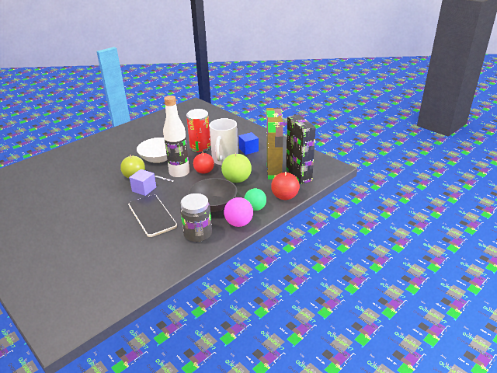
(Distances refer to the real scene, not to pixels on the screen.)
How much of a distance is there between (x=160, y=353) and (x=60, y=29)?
378.5cm

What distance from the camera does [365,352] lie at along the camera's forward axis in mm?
1752

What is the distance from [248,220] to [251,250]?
1.20 meters

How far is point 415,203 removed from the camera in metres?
2.54

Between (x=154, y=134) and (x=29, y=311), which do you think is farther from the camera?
(x=154, y=134)

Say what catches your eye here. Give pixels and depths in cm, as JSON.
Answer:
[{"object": "ball", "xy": [238, 212], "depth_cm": 106.0}, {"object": "bowl", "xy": [153, 150], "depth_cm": 141.5}]

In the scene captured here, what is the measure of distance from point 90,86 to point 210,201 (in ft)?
11.19

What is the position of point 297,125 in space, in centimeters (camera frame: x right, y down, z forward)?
(12.8, -16.0, 118.4)

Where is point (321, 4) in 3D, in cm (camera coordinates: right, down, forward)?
(70.9, -175.9, 435.1)

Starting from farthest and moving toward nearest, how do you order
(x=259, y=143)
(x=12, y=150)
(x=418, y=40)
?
1. (x=418, y=40)
2. (x=12, y=150)
3. (x=259, y=143)

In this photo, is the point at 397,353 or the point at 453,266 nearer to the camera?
the point at 397,353

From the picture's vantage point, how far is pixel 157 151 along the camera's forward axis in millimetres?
1416

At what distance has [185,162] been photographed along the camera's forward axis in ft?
4.21

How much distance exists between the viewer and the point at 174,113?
1.21 metres

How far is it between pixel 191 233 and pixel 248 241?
0.450 ft

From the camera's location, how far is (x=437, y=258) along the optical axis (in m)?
2.17

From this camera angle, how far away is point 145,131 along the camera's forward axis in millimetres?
1544

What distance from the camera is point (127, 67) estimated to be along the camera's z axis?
14.978 feet
